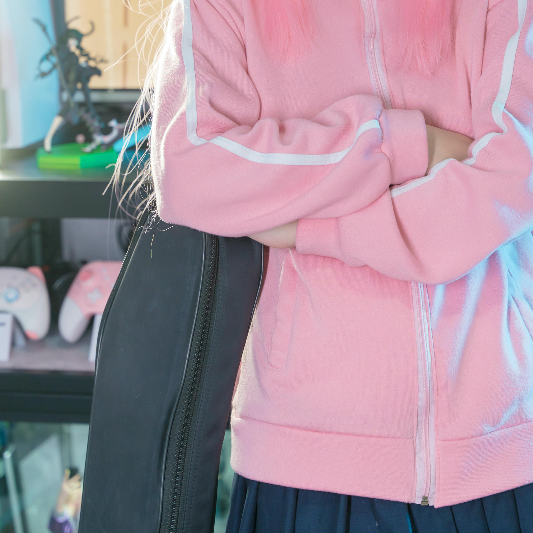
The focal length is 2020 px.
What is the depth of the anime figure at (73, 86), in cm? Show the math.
Edges: (76, 28), (85, 151)
Physical size ~ 16.9 cm
Apparent size = sqrt((85 - 76)**2 + (151 - 28)**2) = 123 px
Depth = focal length * physical size / apparent size = 2020 * 16.9 / 123 = 277.5 cm
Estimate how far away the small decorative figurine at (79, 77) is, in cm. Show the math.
Edges: (75, 28), (85, 152)
Physical size ~ 17.0 cm
Apparent size = sqrt((85 - 75)**2 + (152 - 28)**2) = 124 px
Depth = focal length * physical size / apparent size = 2020 * 17.0 / 124 = 276.9 cm
